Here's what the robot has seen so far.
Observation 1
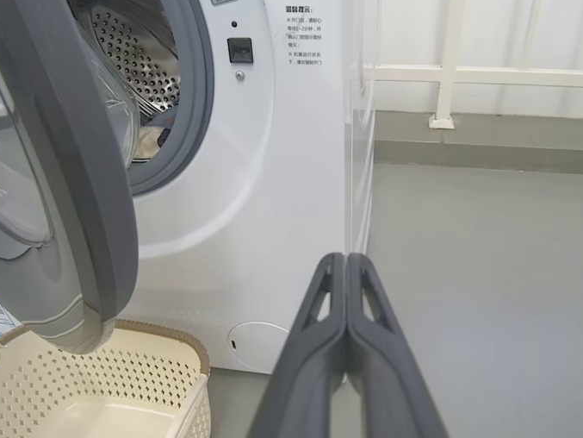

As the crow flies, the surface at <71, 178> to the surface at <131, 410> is 499 millimetres.
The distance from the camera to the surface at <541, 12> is 959 millimetres.
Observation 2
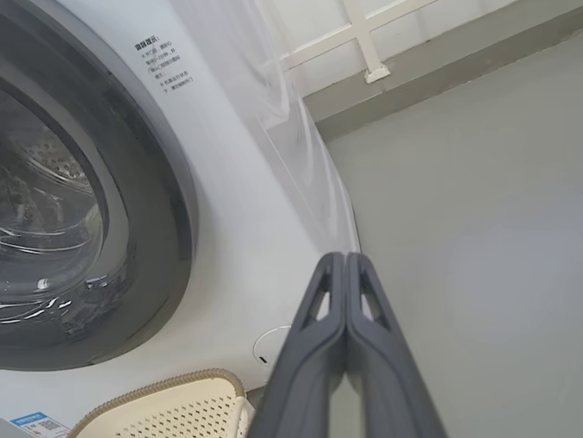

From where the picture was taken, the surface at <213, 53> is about 391 millimetres away.
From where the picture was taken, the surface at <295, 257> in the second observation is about 487 millimetres away.
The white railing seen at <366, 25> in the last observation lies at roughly 1050 millimetres from the camera.
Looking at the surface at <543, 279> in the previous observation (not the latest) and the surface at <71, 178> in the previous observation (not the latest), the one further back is the surface at <543, 279> in the previous observation (not the latest).
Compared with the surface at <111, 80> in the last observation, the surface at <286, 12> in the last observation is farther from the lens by 726 millimetres.
